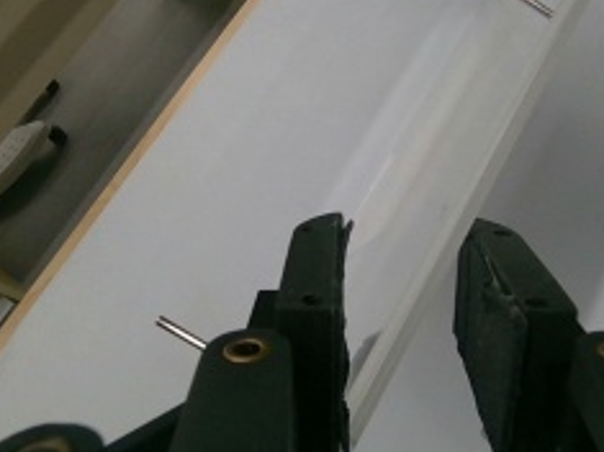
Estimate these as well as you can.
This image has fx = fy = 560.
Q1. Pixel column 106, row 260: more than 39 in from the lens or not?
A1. no

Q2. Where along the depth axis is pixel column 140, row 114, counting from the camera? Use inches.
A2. Roughly 67.5 in from the viewpoint.

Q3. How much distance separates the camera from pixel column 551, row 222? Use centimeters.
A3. The camera is 27.5 cm from pixel column 551, row 222.

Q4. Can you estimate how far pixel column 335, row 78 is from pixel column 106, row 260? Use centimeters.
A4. It comes to 22.4 cm.

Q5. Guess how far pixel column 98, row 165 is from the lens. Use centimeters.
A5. Approximately 167.6 cm.

